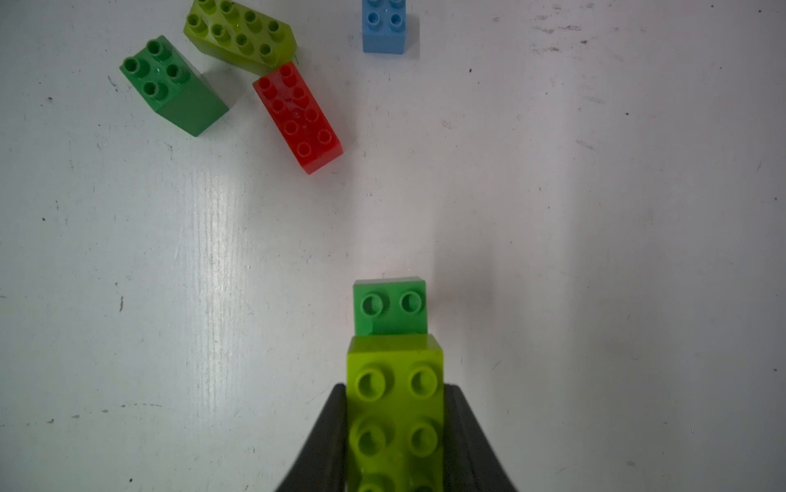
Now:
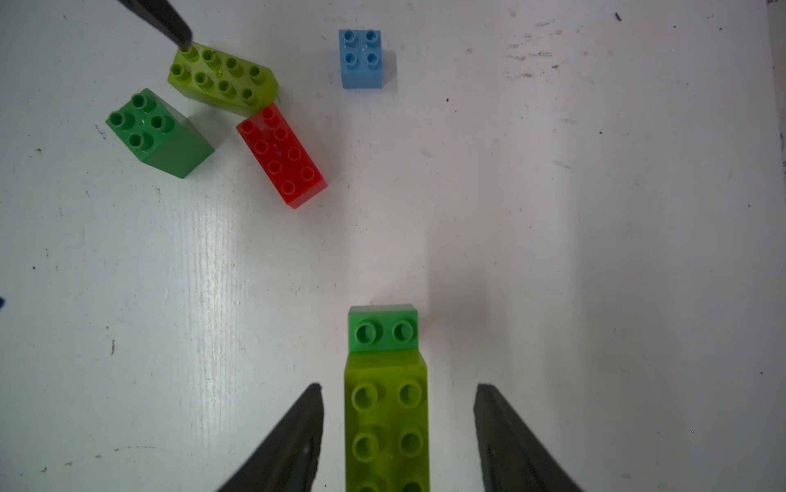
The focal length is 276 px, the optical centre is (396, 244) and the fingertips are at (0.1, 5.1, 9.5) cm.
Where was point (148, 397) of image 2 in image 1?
[156, 356]
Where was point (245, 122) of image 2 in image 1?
[262, 79]
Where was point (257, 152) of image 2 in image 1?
[273, 111]
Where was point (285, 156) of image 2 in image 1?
[302, 117]
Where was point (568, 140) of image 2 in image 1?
[592, 119]
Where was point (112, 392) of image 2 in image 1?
[120, 349]
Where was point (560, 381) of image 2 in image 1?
[568, 366]
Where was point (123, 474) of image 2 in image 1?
[129, 430]
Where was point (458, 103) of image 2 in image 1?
[481, 74]
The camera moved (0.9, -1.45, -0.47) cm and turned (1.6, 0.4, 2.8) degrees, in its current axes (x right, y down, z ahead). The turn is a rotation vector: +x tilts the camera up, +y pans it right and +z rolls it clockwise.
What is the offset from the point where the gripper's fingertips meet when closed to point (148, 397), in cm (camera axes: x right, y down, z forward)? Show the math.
Same point in image 1: (156, 356)
Lens distortion: small, but non-square pixels can throw off triangulation
Estimated depth ≈ 19.9 cm
Right of the camera ≈ -17.9 cm
Down from the camera ≈ 10.3 cm
From the fingertips = (right, down, depth) − fingertips = (-17.9, 10.3, 19.9) − (0.1, 5.1, 9.5) = (-18.0, 5.2, 10.4) cm
Between the fingers? no
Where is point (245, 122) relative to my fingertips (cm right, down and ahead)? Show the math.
Same point in image 1: (262, 79)
Lens distortion: small, but non-square pixels can throw off triangulation
Estimated depth ≈ 19.3 cm
Right of the camera ≈ -10.6 cm
Down from the camera ≈ -7.9 cm
From the fingertips = (right, down, depth) − fingertips = (-10.6, -7.9, 19.3) − (0.1, 5.1, 9.5) = (-10.7, -13.0, 9.8) cm
Between the fingers? no
